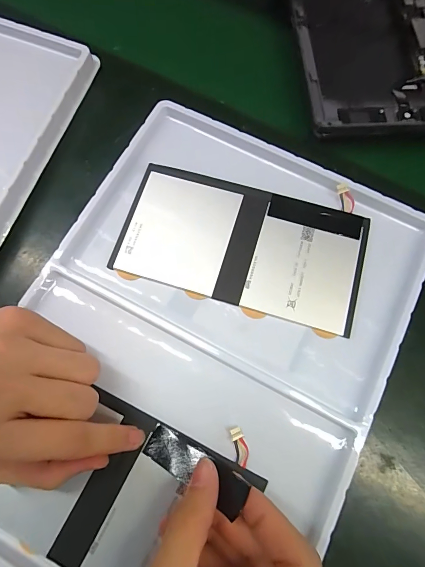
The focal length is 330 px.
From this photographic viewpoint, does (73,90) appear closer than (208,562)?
No

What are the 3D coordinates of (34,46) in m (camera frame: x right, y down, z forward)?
(-0.160, -0.214, 0.300)

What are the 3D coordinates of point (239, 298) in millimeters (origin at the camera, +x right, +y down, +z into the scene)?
(19, 10, 233)

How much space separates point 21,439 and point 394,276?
0.24m

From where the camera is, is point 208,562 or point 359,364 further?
point 359,364

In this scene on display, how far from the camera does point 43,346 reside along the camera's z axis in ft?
0.58

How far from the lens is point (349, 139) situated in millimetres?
291

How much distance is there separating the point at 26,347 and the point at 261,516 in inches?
5.73

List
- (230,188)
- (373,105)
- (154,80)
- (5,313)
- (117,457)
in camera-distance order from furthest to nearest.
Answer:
(154,80), (373,105), (230,188), (117,457), (5,313)

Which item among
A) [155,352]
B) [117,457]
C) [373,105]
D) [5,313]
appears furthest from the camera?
[373,105]

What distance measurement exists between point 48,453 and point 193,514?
0.08 m

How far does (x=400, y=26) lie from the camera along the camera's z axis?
323 millimetres

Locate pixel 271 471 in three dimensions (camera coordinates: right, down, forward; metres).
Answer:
(0.036, 0.116, 0.206)

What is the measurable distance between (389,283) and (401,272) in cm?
1.2

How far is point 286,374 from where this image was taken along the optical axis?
224 mm

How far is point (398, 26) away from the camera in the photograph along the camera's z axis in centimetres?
32.4

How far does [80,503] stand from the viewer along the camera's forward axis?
0.20 m

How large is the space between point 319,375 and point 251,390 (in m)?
0.05

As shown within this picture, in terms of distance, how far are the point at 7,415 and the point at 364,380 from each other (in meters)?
0.20

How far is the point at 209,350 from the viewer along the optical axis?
0.23 metres

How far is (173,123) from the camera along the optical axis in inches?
10.80

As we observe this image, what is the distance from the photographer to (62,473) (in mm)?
183

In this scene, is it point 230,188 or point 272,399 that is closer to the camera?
point 272,399
